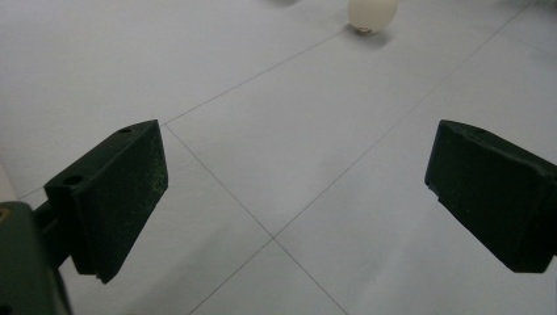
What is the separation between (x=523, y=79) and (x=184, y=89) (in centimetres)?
26.4

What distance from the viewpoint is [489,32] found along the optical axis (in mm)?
274

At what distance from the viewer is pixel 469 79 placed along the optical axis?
0.725ft

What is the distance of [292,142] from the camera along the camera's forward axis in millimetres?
162

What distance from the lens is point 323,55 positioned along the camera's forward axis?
0.22 meters

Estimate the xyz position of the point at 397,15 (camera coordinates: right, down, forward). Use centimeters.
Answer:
(11.8, -13.9, 27.6)

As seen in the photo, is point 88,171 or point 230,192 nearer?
point 88,171

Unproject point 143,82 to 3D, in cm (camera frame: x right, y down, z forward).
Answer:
(-8.5, -4.8, 18.1)

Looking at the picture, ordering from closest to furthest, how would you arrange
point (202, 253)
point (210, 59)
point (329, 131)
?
point (202, 253) → point (329, 131) → point (210, 59)

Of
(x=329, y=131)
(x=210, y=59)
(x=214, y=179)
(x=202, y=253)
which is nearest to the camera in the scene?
(x=202, y=253)

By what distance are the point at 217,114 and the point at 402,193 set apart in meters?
0.11

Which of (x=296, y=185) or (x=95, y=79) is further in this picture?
(x=95, y=79)

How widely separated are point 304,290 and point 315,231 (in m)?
0.03

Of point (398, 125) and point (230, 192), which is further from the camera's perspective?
point (398, 125)

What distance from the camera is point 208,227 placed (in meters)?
0.13

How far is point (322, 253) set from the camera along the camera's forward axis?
0.12m

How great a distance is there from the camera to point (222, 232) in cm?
12.5

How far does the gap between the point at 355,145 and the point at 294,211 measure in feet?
0.19

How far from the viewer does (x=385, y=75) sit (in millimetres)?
212

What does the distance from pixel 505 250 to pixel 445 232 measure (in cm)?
7.8

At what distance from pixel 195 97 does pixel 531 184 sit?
0.532 feet

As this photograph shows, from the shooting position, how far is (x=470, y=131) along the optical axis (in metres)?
0.08

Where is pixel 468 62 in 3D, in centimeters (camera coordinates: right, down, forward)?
(16.0, -8.0, 23.6)
